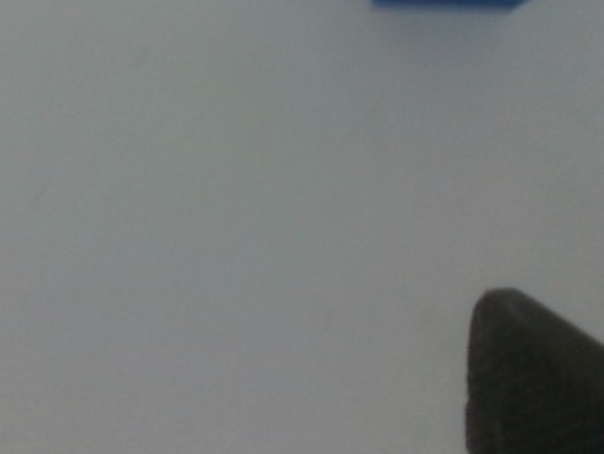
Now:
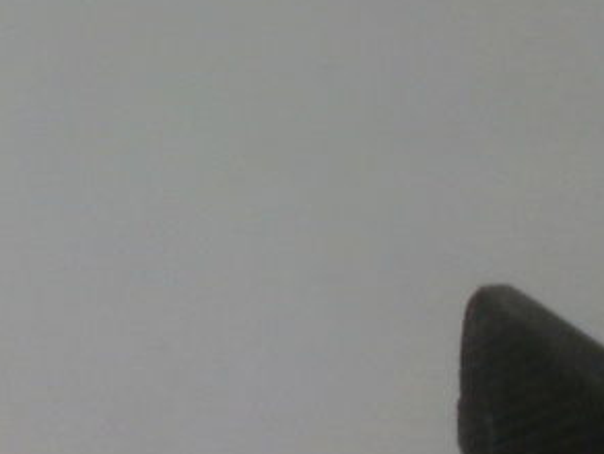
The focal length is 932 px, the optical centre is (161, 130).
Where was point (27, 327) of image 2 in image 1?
out of view
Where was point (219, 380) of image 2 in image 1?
[38, 185]
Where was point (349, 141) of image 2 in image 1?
out of view
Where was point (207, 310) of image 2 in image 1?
[35, 65]
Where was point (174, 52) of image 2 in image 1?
out of view
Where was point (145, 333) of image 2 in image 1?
out of view
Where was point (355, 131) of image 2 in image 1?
out of view
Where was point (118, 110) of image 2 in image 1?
out of view
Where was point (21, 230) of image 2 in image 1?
out of view
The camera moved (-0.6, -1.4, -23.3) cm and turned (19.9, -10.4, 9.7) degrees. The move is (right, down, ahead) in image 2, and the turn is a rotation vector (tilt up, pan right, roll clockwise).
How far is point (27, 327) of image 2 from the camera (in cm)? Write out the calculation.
In image 1: out of view, so can't triangulate
Depth ~ 55.5 cm
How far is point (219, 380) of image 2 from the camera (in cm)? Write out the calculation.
In image 1: (38, 185)
Lens distortion: small
With the camera's turn undone = (38, 185) rotated by (-19.9, 10.4, -9.7) degrees = (247, 536)
Parallax in y = 536 - 380 = 156 px
Pixels from centre = 536 - 130 = 406 px
Depth = (focal length * move down - pixels from centre * move ahead) / parallax = (932 * (-1.4) - 406 * (-23.3)) / 156 = (-1304.8 - (-9459.8)) / 156 = 8155 / 156 = 52.3 cm
